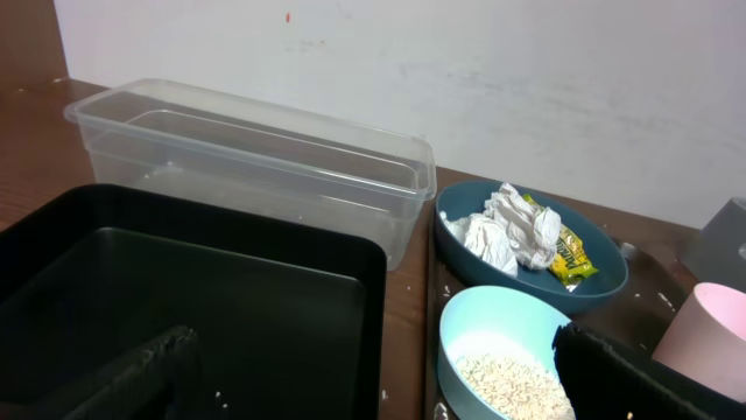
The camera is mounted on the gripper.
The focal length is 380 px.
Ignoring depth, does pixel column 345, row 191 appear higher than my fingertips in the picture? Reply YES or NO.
YES.
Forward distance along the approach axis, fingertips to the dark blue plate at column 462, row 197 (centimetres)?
34.5 cm.
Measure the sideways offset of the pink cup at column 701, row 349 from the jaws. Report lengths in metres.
0.245 m right.
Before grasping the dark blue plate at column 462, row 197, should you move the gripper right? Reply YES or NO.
YES.
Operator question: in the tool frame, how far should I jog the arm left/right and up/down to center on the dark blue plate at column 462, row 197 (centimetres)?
10.4 cm right, 11.4 cm down.
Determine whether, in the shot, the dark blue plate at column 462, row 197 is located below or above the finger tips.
Above.
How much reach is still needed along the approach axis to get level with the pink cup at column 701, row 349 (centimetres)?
13.7 cm.
